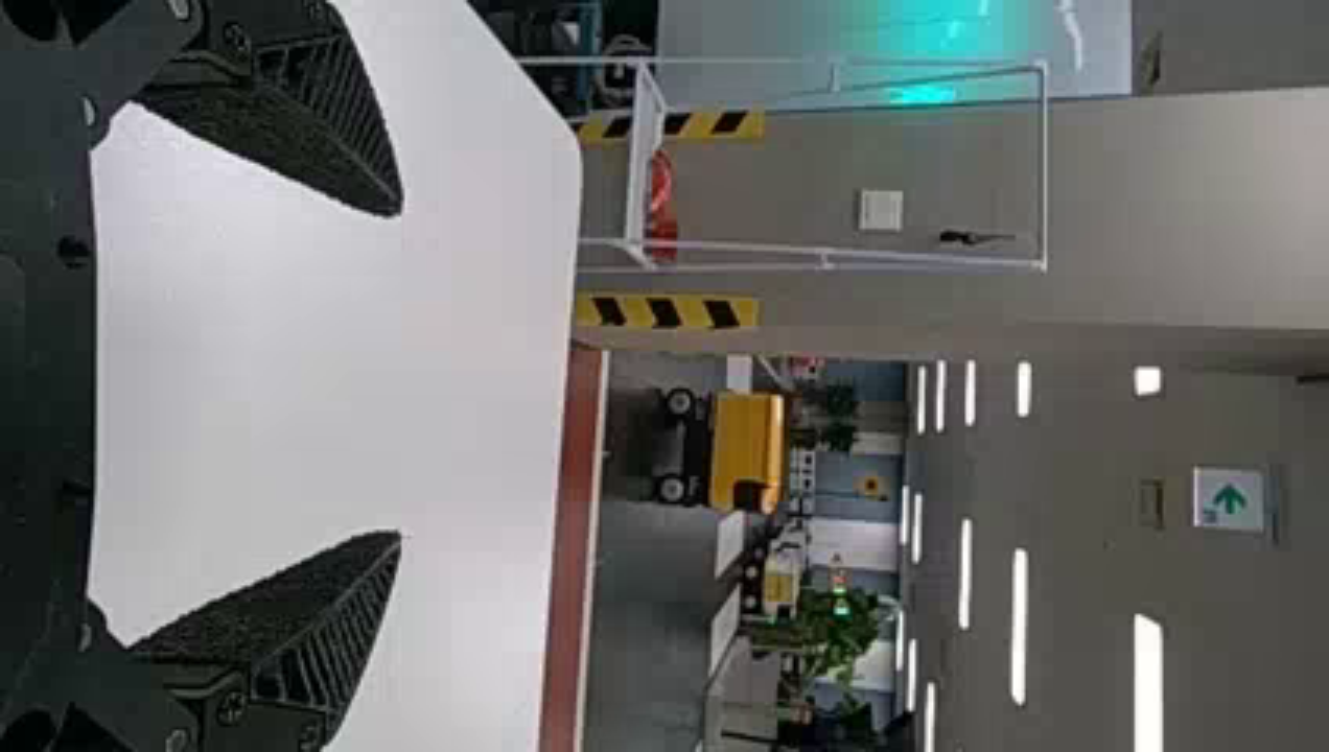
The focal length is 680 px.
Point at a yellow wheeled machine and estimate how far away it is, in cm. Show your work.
Position in the image: (731, 477)
Edge pixels: (717, 505), (726, 393)
Apparent span = √((726 - 717)² + (505 - 393)²) = 112 px
Actual span ≈ 69.3 cm
Distance from the camera = focal length · actual span / apparent span = 680 · 69.3 / 112 = 420.8 cm
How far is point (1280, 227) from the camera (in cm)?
181.7
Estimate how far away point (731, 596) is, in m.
7.653
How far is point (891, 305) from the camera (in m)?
2.053
